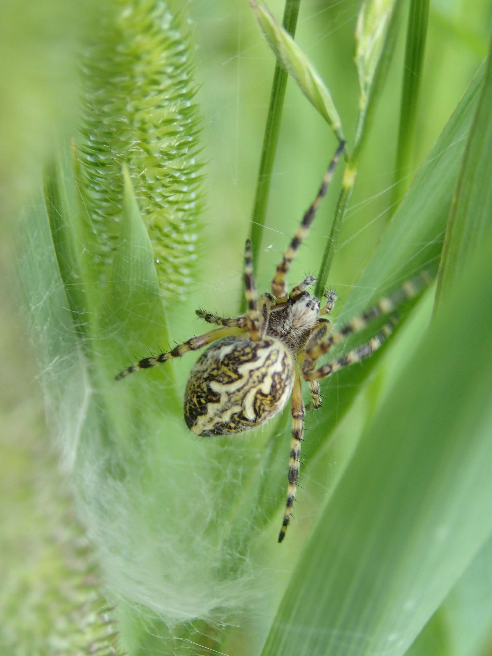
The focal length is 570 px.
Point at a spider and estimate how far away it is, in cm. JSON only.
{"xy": [273, 352], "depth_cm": 5.1}
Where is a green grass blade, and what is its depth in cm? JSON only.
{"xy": [372, 284], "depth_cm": 3.7}
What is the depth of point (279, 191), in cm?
5.1
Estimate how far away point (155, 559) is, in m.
0.050
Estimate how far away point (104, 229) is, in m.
0.039
